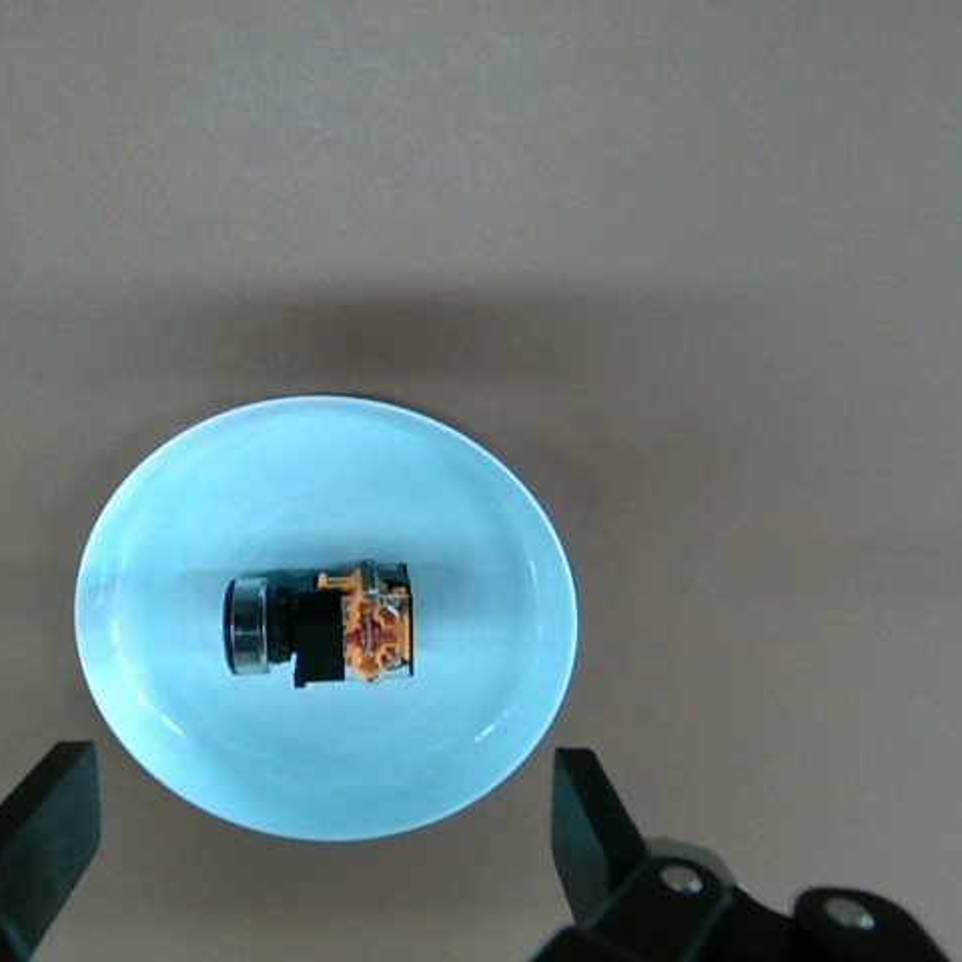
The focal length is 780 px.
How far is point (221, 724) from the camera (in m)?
0.32
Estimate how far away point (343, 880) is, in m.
0.34
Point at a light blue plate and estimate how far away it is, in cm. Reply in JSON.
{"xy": [295, 482], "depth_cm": 28.4}
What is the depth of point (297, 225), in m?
0.26
